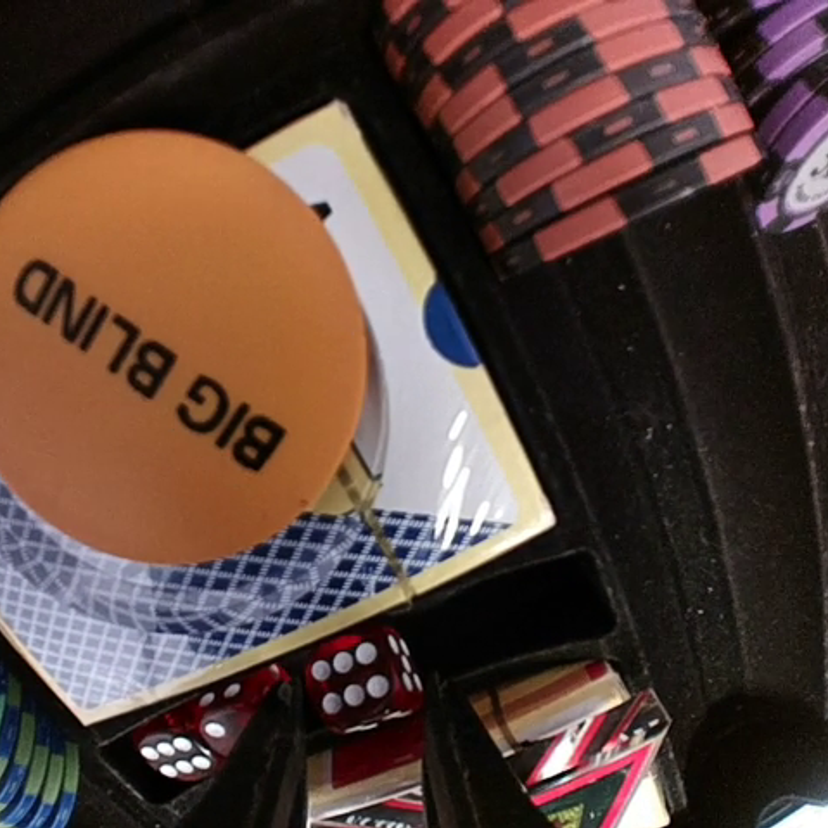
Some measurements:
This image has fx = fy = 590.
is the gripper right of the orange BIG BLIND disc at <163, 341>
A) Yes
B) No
A) Yes
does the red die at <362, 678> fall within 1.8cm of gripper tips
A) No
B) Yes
B) Yes
